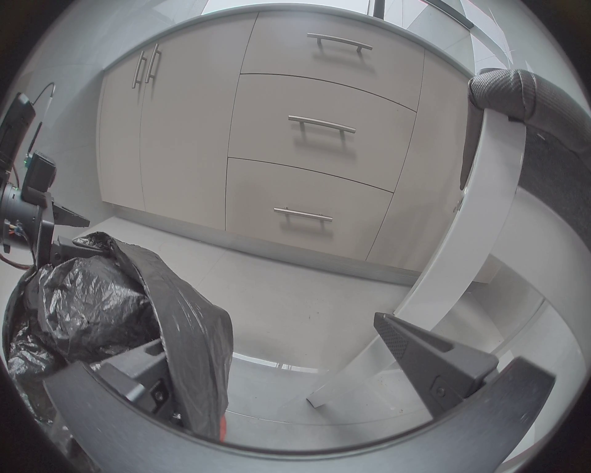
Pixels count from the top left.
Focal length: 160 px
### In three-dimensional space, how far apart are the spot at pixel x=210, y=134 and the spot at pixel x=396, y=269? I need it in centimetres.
About 75.9 cm apart.

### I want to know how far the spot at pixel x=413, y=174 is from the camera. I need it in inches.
Around 13.7 in.

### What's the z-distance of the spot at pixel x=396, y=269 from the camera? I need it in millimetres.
546 mm, roughly.

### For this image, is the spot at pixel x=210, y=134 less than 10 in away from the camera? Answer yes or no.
no

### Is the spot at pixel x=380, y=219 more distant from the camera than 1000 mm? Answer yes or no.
no

